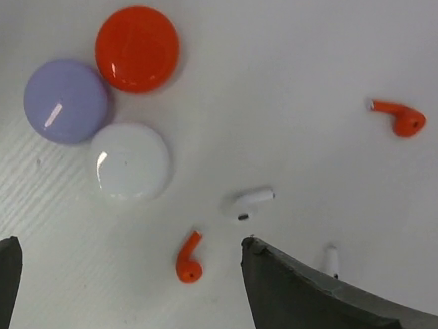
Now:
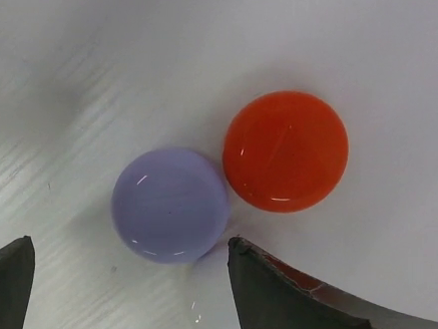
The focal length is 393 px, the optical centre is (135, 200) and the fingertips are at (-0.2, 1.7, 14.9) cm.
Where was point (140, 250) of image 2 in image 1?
[50, 134]
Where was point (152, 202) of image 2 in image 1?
[49, 97]
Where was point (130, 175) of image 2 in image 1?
[32, 82]
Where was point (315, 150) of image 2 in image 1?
[154, 37]
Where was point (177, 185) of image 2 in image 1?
[65, 83]
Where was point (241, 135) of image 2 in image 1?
[103, 41]
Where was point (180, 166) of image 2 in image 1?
[65, 70]
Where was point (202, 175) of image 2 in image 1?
[81, 73]
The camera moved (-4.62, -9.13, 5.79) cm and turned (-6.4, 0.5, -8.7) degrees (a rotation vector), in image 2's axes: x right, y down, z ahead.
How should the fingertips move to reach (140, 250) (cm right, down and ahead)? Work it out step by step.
Match in image 1: (50, 134)
Lens distortion: small
Without the rotation = (50, 134) rotated by (6.4, -0.5, 8.7) degrees = (59, 75)
Parallax in y = 75 - 250 = -175 px
Pixels from centre = 75 - 200 = -125 px
Depth = (focal length · move down - pixels from centre · move ahead) / parallax = (393 · (-9.13) - (-125) · 5.79) / (-175) = (-3588.09 - (-723.75)) / (-175) = -2864.34 / (-175) = 16.4 cm
Right of the camera = (x - centre x) · depth / focal length = (140 - 135) · 16.4 / 393 = 0.2 cm
Down from the camera = (y - centre y) · depth / focal length = (250 - 200) · 16.4 / 393 = 2.1 cm
Offset = (right, down, depth) - fingertips = (0.2, 2.1, 16.4) - (-0.2, 1.7, 14.9) = (0.4, 0.4, 1.5) cm
Would closing now pinch that exact spot? maybe
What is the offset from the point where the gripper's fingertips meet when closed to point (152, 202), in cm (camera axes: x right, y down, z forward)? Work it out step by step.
Match in image 1: (49, 97)
Lens distortion: small
Without the rotation = (49, 97) rotated by (6.4, -0.5, 8.7) degrees = (63, 36)
Parallax in y = 36 - 202 = -166 px
Pixels from centre = 36 - 200 = -164 px
Depth = (focal length · move down - pixels from centre · move ahead) / parallax = (393 · (-9.13) - (-164) · 5.79) / (-166) = (-3588.09 - (-949.56)) / (-166) = -2638.53 / (-166) = 15.9 cm
Right of the camera = (x - centre x) · depth / focal length = (152 - 135) · 15.9 / 393 = 0.7 cm
Down from the camera = (y - centre y) · depth / focal length = (202 - 200) · 15.9 / 393 = 0.1 cm
Offset = (right, down, depth) - fingertips = (0.7, 0.1, 15.9) - (-0.2, 1.7, 14.9) = (0.9, -1.6, 1.0) cm
Would closing now pinch that exact spot? no
